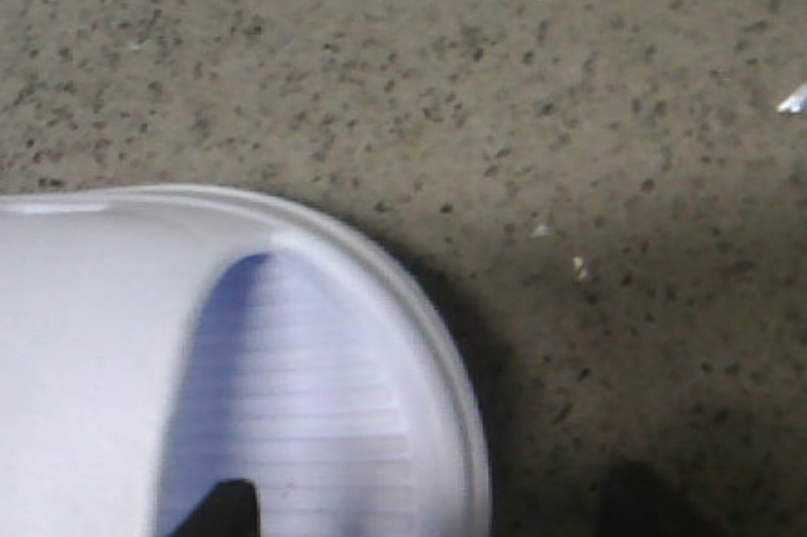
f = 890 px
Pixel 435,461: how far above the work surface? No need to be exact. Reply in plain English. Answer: Relative to the work surface, the height of pixel 435,461 is 2 centimeters.
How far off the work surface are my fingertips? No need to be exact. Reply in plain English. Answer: To bring its tips level with the work surface, the hand must descend 5 centimeters.
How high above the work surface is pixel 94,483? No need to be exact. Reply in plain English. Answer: Measured up from the work surface, pixel 94,483 is at 4 centimeters.
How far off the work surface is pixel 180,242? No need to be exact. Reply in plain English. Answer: Measured up from the work surface, pixel 180,242 is at 3 centimeters.
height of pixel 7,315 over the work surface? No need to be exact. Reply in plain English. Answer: Pixel 7,315 is 4 centimeters above the work surface.
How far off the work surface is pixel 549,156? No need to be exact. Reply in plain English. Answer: Relative to the work surface, the height of pixel 549,156 is 0 centimeters.
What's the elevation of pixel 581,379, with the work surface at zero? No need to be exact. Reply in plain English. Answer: Pixel 581,379 is 0 centimeters above the work surface.
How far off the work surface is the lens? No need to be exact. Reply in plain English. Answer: The camera is 17 centimeters above the work surface.
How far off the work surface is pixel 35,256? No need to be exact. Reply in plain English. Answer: Measured up from the work surface, pixel 35,256 is at 4 centimeters.
